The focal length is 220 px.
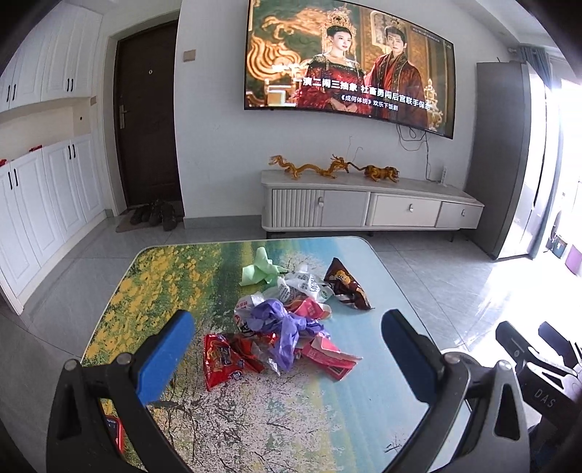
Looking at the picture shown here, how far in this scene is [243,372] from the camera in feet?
0.837

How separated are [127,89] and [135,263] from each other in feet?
7.259

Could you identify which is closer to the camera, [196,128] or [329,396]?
[329,396]

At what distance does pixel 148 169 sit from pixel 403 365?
2.411 m

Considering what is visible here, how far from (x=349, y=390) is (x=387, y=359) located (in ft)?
0.255

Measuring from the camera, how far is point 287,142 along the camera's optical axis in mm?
1300

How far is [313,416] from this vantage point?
20.4cm

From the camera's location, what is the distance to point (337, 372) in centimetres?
25.1

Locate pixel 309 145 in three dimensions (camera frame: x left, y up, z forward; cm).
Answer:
(-13.8, 63.3, 131.7)

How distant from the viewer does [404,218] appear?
135.7 cm

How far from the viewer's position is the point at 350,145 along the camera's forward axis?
133.5 centimetres

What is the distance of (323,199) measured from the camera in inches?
48.59

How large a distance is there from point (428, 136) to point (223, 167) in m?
1.544

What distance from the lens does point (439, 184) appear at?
1516 mm

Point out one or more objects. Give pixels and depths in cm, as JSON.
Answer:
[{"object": "red snack wrapper", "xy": [222, 360], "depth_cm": 24.4}, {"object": "crumpled purple bag", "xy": [284, 328], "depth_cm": 23.9}, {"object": "dark door", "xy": [149, 120], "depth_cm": 158.5}, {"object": "picture-printed table", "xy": [153, 291], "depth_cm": 37.1}, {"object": "white printed bag", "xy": [306, 286], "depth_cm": 33.0}, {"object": "TV cabinet", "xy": [364, 204], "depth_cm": 127.3}]

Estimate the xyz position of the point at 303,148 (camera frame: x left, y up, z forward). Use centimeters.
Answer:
(-10.1, 61.4, 132.4)

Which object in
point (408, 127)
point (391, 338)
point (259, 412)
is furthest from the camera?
point (408, 127)

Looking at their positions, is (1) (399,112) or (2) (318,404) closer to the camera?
(2) (318,404)
